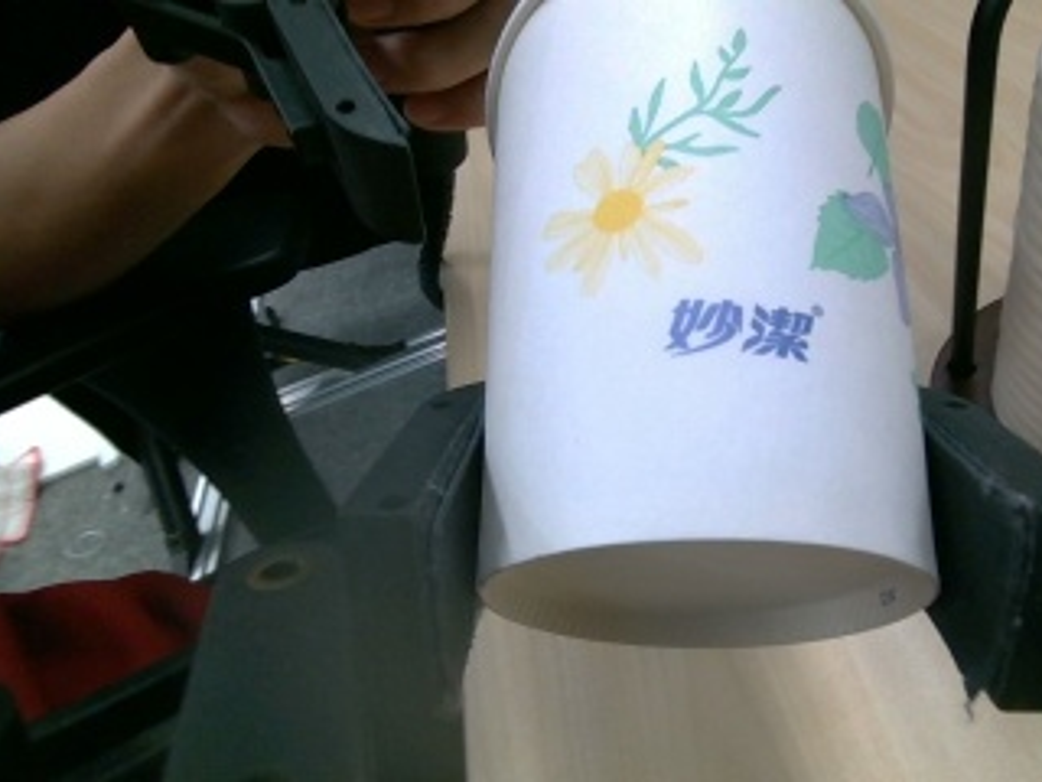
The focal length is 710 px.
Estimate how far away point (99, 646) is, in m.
0.288
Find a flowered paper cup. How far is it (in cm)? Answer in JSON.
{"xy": [704, 503], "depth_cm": 5.9}
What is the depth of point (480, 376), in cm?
30.0
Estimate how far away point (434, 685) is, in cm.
6.1
